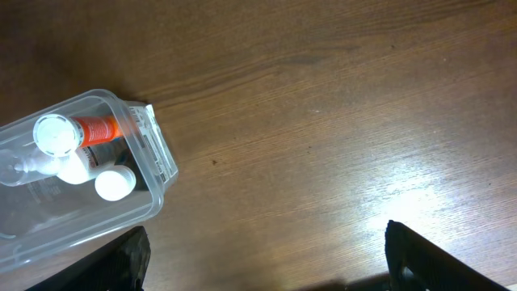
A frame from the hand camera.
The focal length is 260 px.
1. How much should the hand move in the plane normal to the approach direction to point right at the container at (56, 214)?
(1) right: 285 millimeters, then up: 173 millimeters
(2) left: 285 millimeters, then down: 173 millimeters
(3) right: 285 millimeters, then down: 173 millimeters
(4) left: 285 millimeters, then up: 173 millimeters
2
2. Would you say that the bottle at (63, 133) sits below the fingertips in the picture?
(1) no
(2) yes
1
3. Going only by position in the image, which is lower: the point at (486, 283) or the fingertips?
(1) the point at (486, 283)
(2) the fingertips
1
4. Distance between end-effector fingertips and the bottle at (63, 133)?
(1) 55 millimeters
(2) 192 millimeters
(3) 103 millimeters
2
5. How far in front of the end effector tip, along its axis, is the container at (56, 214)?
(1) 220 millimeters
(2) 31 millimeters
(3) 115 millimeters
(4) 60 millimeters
1
